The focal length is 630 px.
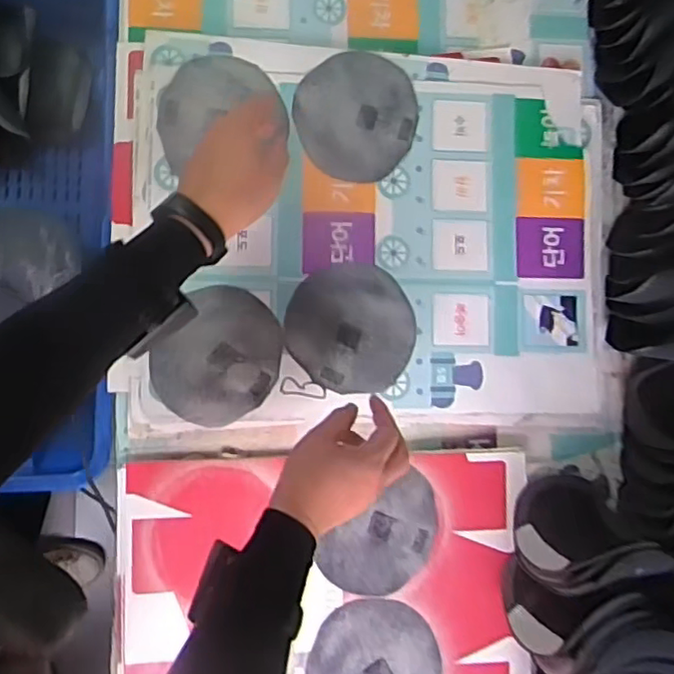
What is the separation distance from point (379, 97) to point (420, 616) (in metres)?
0.607

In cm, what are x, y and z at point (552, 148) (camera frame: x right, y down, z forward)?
(26.1, -24.5, 82.4)

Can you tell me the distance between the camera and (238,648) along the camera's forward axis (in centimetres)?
55.4

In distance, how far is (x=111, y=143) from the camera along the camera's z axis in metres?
0.657

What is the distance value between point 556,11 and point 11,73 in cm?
70.7

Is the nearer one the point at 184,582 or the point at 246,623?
the point at 246,623

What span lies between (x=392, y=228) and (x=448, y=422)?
0.774ft

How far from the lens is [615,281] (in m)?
0.852

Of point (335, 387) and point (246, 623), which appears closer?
point (246, 623)

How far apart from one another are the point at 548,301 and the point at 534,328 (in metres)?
0.037

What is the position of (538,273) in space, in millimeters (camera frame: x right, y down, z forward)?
(242, -90, 853)

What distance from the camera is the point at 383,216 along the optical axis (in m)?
0.750

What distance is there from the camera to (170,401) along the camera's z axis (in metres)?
0.698

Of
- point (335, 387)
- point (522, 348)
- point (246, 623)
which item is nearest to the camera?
point (246, 623)

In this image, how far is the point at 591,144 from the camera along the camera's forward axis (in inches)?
34.58

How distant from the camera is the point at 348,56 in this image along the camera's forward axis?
0.702 m

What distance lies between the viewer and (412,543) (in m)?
0.813

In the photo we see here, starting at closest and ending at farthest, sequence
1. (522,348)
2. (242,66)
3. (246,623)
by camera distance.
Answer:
(246,623) → (242,66) → (522,348)

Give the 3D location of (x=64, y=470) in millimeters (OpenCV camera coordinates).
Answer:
(-314, 148, 701)

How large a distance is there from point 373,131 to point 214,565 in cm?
48.5

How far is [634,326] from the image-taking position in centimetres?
88.5

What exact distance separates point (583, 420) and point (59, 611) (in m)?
0.668

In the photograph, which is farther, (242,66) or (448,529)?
(448,529)
